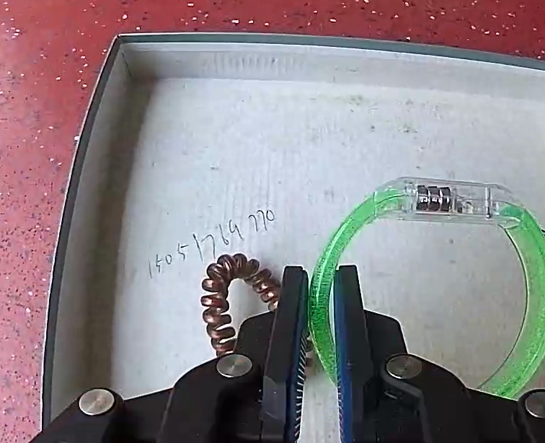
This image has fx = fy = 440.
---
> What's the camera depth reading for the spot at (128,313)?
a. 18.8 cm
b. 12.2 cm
a
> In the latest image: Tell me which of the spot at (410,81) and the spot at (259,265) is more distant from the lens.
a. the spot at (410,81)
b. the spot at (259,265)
a
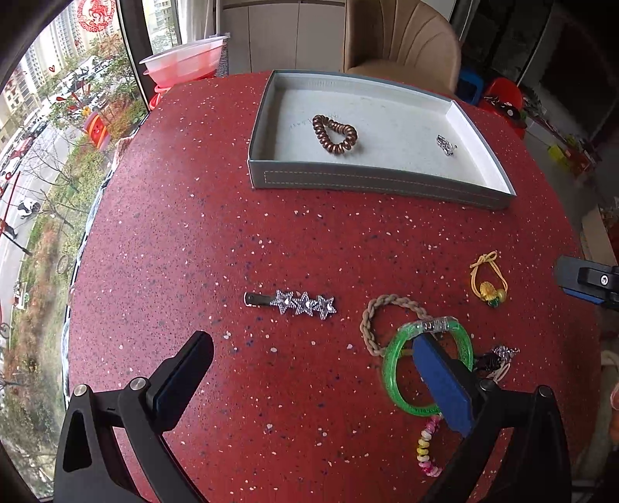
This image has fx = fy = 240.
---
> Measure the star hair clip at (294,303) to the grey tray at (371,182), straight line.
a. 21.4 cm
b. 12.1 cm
b
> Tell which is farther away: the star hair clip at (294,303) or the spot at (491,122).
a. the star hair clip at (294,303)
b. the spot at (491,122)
b
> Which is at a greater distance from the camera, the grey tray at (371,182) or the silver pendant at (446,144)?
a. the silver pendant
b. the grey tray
a
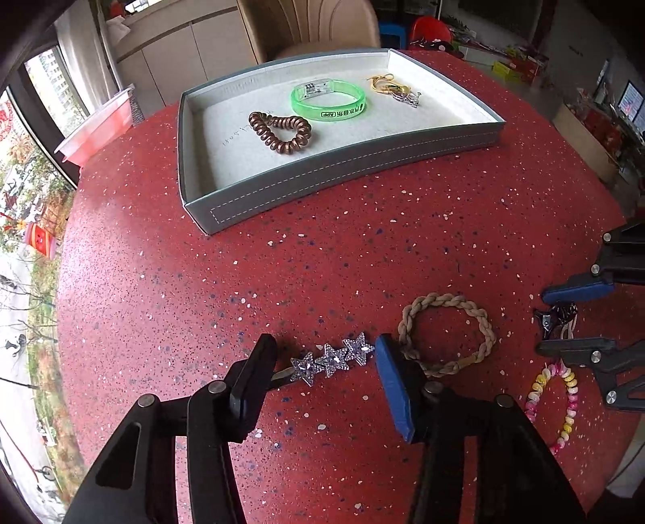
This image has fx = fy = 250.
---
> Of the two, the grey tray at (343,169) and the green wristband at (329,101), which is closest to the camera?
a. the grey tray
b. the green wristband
a
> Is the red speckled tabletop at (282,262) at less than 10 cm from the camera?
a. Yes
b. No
b
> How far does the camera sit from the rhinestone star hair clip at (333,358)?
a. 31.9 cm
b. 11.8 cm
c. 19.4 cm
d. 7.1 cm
b
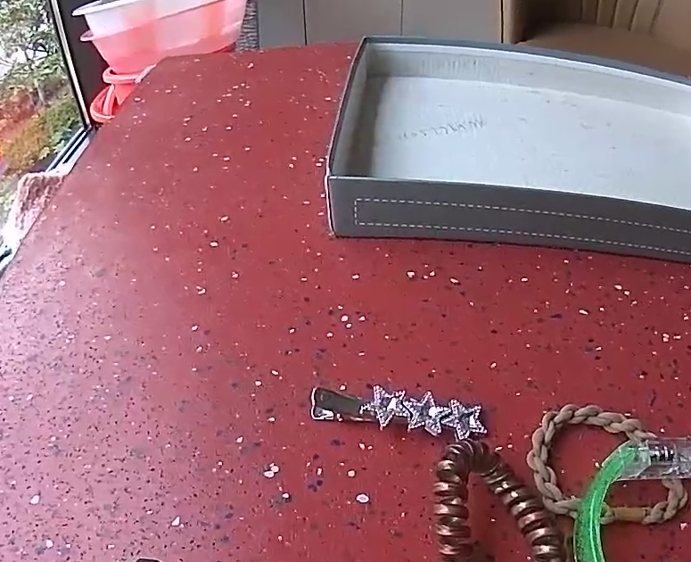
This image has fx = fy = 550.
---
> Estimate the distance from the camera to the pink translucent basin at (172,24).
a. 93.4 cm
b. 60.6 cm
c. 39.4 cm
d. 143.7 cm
a
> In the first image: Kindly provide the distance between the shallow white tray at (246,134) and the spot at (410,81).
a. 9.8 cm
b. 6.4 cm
a
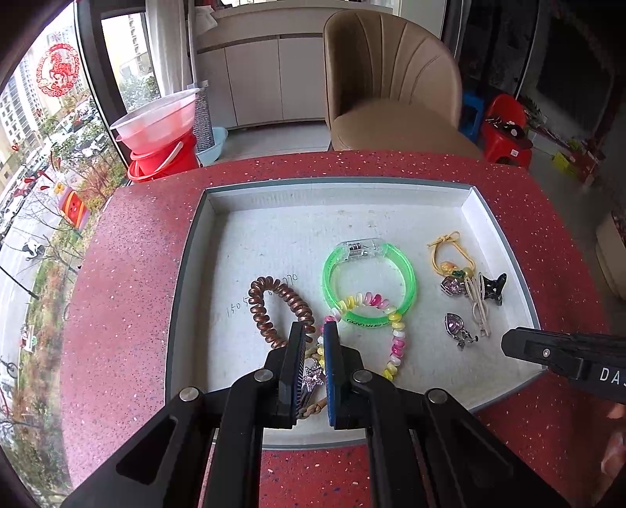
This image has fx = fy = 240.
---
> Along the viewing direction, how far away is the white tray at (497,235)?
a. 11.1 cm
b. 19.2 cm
b
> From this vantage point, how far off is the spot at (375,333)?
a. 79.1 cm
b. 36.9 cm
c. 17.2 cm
c
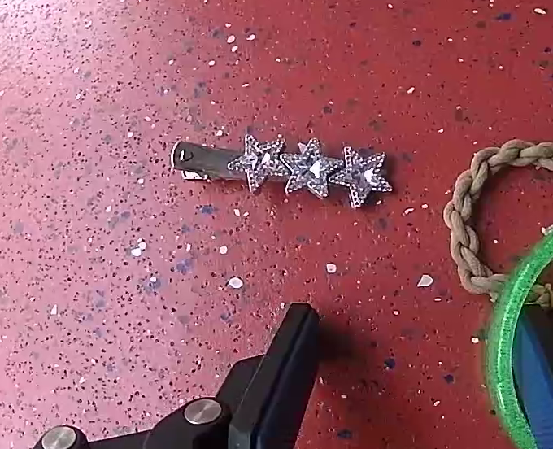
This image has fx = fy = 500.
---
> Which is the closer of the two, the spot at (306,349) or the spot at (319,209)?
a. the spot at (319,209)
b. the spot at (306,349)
b
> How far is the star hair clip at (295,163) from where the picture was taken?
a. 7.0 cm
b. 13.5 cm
b
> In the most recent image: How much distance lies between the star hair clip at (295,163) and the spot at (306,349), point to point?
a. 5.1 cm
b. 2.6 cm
a
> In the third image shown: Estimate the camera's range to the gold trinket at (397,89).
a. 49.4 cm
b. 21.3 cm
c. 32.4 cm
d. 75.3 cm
b
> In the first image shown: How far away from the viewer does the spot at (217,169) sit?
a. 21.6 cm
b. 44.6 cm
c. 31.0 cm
a
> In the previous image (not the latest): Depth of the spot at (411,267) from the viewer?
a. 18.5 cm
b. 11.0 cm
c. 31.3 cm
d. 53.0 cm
a
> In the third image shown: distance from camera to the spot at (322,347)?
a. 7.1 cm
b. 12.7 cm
b
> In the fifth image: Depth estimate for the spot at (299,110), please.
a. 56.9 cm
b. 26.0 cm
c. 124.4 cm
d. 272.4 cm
c
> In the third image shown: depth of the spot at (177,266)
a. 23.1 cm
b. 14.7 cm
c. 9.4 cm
b
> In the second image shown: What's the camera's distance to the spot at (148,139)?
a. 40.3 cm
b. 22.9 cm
b
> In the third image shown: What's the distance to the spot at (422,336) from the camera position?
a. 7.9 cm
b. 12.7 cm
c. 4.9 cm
b
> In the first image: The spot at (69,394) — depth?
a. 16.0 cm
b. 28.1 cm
a
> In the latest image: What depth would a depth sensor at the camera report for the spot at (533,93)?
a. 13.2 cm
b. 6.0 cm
a
